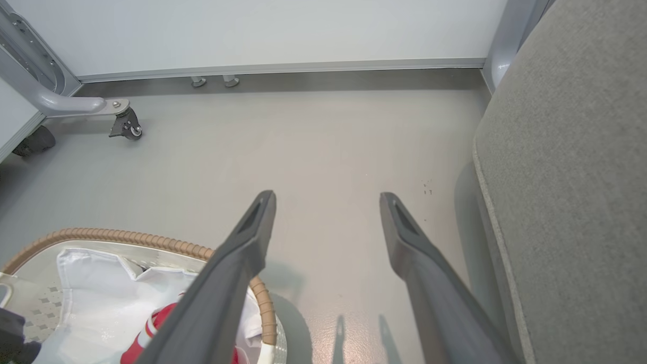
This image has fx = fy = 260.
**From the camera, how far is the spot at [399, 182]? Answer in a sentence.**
From where the picture was taken, the spot at [399, 182] is about 42.5 centimeters away.

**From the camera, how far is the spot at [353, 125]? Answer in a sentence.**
From where the picture was taken, the spot at [353, 125] is about 51.3 centimeters away.

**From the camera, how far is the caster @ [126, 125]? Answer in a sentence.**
From where the picture was taken, the caster @ [126, 125] is about 52.1 centimeters away.

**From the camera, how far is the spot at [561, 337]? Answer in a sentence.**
From where the picture was taken, the spot at [561, 337] is about 16.0 centimeters away.

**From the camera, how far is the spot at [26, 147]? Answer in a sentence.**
From where the picture was taken, the spot at [26, 147] is about 55.8 centimeters away.

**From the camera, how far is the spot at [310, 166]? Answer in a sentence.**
From where the picture was taken, the spot at [310, 166] is about 46.3 centimeters away.

